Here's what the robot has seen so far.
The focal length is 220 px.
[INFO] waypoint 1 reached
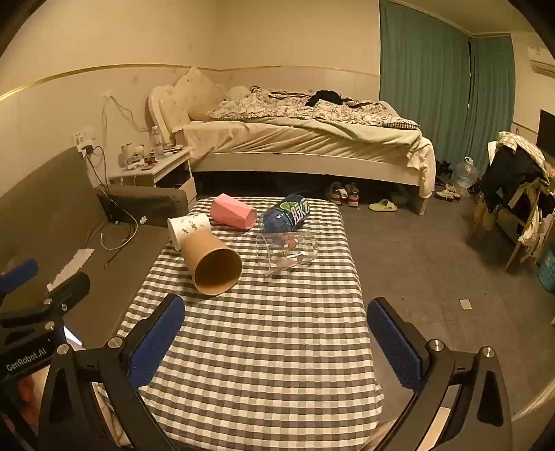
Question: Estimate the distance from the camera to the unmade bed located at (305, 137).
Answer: It's about 1.379 meters away.

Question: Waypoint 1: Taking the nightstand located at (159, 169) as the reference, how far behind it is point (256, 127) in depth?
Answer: Point (256, 127) is 0.333 meters farther back.

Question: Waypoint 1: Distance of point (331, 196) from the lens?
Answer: It's roughly 1.638 meters from the lens.

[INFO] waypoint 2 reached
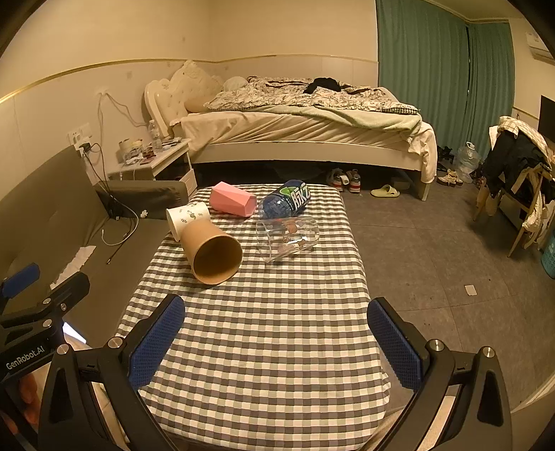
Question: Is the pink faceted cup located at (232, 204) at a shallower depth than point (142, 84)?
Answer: yes

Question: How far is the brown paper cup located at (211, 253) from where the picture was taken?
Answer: Close to 0.395 meters.

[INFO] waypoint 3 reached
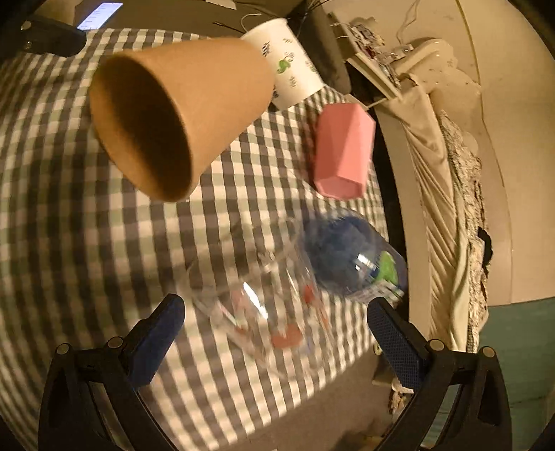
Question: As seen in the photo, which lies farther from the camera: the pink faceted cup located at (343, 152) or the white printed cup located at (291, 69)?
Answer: The pink faceted cup is further.

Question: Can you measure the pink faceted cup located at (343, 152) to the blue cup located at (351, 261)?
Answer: 0.104 meters

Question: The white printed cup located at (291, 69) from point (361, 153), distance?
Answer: It comes to 0.108 meters.

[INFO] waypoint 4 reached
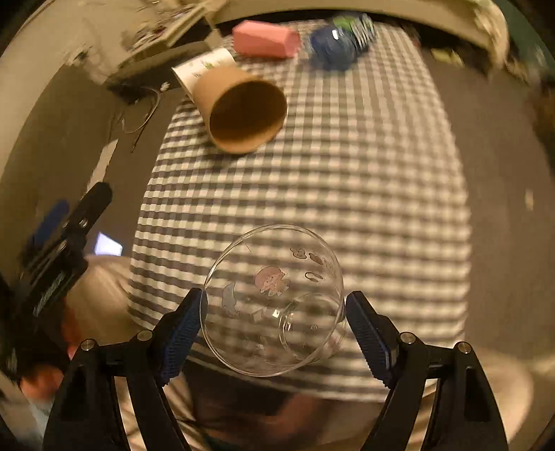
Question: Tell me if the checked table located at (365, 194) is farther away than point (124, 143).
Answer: no

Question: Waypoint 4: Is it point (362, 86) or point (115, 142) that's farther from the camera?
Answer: I think point (115, 142).

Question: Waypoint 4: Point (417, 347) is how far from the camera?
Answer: About 0.060 meters from the camera.

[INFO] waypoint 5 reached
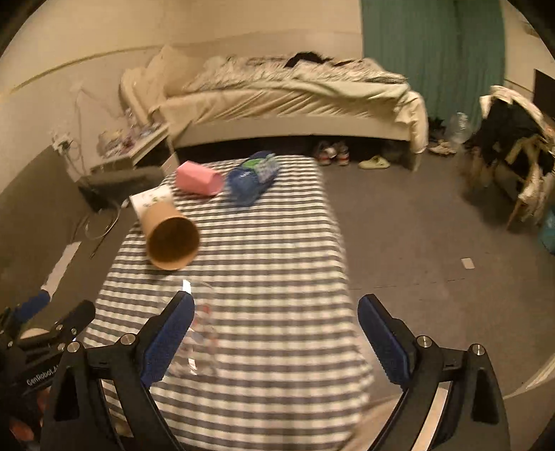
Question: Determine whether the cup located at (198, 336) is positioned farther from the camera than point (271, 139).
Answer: no

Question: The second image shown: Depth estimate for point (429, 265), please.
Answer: About 0.986 meters from the camera.

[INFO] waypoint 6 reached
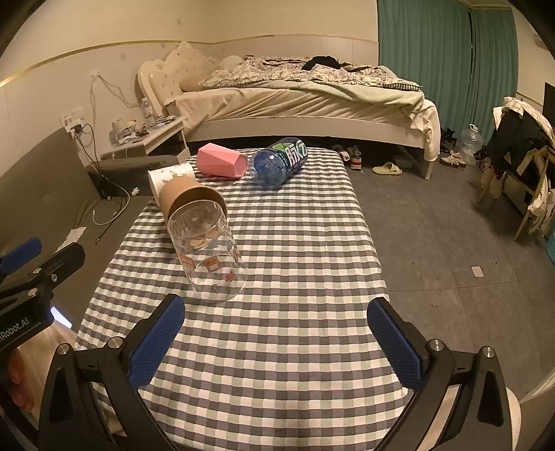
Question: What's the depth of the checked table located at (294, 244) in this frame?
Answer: Estimated at 0.294 meters.

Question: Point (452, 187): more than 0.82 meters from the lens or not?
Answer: yes

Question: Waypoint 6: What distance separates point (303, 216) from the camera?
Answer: 0.336 meters or so.

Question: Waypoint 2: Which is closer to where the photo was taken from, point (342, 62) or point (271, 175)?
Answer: Looks like point (271, 175).

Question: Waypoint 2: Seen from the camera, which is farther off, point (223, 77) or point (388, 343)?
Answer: Point (223, 77) is further.

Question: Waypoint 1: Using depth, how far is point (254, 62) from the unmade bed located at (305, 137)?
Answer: Roughly 1.877 meters in a straight line.

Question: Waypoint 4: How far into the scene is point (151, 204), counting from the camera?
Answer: Roughly 0.262 meters.

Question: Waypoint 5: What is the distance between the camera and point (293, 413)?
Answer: Looks like 0.163 meters.

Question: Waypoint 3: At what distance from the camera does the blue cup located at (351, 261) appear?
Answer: It's 0.167 meters away.

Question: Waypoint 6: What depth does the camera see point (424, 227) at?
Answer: About 1.034 meters from the camera.

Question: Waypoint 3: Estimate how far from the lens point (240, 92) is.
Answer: 0.103 meters from the camera.

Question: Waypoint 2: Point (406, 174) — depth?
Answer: Its depth is about 1.758 meters.

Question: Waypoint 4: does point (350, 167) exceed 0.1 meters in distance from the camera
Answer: yes

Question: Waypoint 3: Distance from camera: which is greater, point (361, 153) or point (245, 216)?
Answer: I'd go with point (361, 153).

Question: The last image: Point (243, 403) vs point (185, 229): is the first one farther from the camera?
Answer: no

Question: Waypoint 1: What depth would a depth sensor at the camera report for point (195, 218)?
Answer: 0.438 meters from the camera.

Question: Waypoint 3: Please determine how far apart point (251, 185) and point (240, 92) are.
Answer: My estimate is 0.089 meters.

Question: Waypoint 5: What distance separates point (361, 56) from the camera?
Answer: 2.028 meters or so.

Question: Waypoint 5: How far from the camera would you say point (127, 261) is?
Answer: About 0.329 meters from the camera.

